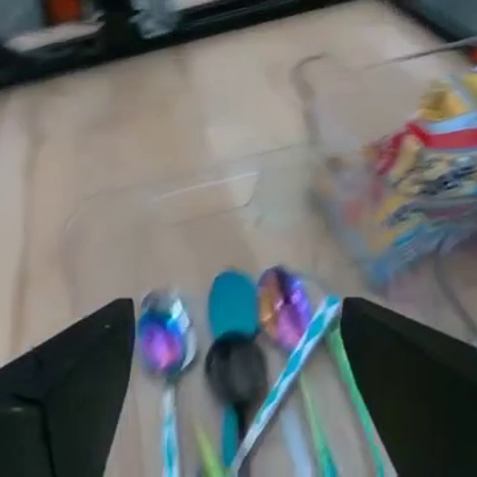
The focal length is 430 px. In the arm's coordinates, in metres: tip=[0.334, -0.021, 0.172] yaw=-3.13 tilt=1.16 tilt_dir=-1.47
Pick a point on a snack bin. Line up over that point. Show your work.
Snack bin: pixel (459, 172)
Where the gripper would land: below the picture
Offset right in the picture ≈ 0.139 m
Offset up in the picture ≈ 0.156 m
Picture right, in the arm's axes = (cos(yaw), sin(yaw)) = (cos(-3.13), sin(-3.13)) = (-1.000, -0.012)
Picture up, in the arm's axes = (-sin(yaw), cos(yaw)) = (0.012, -1.000)
Move = offset right * picture right + offset up * picture up = 0.139 * (-1.000, -0.012) + 0.156 * (0.012, -1.000) = (-0.137, -0.158) m
Goal = tip + move = (0.334, -0.021) + (-0.137, -0.158) = (0.197, -0.179) m
Length of the move = sqrt((-0.137)^2 + (-0.158)^2) = 0.209 m
Lined up to begin with (within 0.02 m)? 0.209 >= 0.02, so no
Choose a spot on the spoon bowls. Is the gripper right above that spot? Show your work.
Spoon bowls: pixel (232, 330)
Where the gripper would land: below the picture
Offset right in the picture ≈ -0.017 m
Offset up in the picture ≈ 0.101 m
Picture right, in the arm's axes = (cos(yaw), sin(yaw)) = (cos(-3.13), sin(-3.13)) = (-1.000, -0.012)
Picture up, in the arm's axes = (-sin(yaw), cos(yaw)) = (0.012, -1.000)
Move = offset right * picture right + offset up * picture up = -0.017 * (-1.000, -0.012) + 0.101 * (0.012, -1.000) = (0.018, -0.101) m
Goal = tip + move = (0.334, -0.021) + (0.018, -0.101) = (0.352, -0.122) m
Length of the move = sqrt(0.018^2 + (-0.101)^2) = 0.103 m
Lined up (within 0.02 m)? 0.103 >= 0.02, so no
